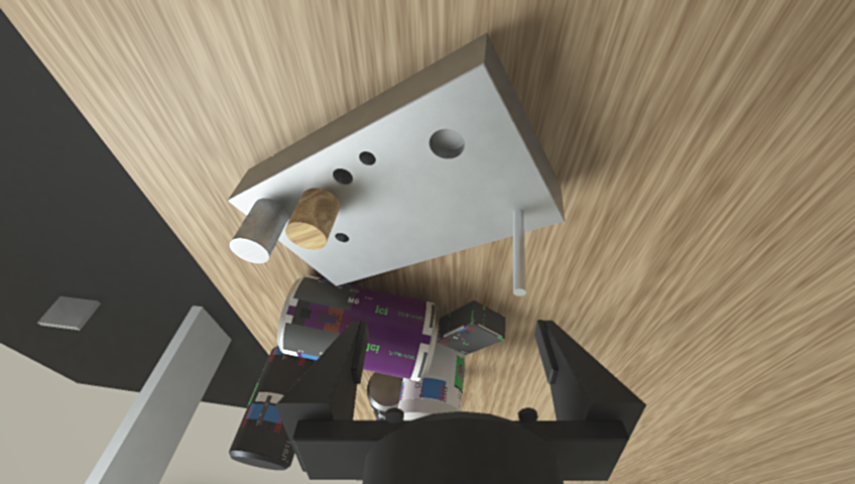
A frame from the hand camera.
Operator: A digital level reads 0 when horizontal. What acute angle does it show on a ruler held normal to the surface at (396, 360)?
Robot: 61 degrees
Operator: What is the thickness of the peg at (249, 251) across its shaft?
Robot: 0.9 inches
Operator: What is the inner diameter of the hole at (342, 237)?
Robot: 0.4 inches
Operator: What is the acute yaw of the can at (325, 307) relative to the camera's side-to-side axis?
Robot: 10 degrees
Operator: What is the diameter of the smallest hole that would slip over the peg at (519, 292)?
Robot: 0.2 inches
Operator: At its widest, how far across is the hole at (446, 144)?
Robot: 0.7 inches
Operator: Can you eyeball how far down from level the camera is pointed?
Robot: 40 degrees
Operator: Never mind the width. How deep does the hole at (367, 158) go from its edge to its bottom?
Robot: 0.4 inches
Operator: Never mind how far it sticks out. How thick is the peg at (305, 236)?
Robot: 0.9 inches
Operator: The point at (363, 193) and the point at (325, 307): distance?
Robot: 4.9 inches
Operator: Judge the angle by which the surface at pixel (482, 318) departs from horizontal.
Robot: 90 degrees
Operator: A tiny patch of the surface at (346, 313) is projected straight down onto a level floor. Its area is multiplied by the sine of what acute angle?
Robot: 11 degrees
